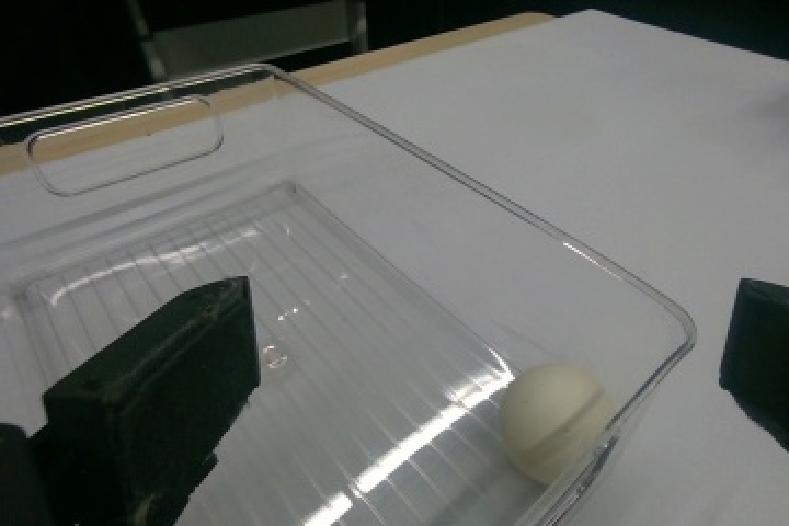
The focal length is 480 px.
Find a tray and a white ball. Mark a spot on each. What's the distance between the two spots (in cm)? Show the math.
Tray: at (428, 290), depth: about 25.2 cm
White ball: at (557, 406), depth: about 15.5 cm
Gap across the image: about 5.6 cm
Depth gap = 25.2 - 15.5 = 9.7 cm
Straight-line distance = sqrt(gap across the image^2 + depth gap^2) = sqrt(5.6^2 + 9.7^2) = 11.2 cm
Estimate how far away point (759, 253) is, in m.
0.287
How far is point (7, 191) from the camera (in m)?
0.242
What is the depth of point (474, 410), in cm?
20.0
